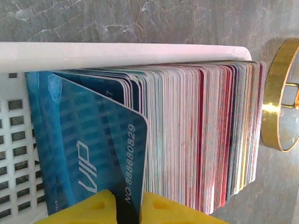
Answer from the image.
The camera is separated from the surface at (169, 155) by 111 millimeters.
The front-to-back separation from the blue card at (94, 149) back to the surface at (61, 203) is 30 millimeters.
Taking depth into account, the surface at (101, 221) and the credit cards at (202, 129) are 70 millimeters apart.
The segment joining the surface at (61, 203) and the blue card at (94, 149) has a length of 47 millimeters.
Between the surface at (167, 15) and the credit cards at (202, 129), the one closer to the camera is the credit cards at (202, 129).
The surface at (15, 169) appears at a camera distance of 120 millimeters.
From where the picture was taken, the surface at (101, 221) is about 70 millimeters away.
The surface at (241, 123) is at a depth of 158 millimeters.
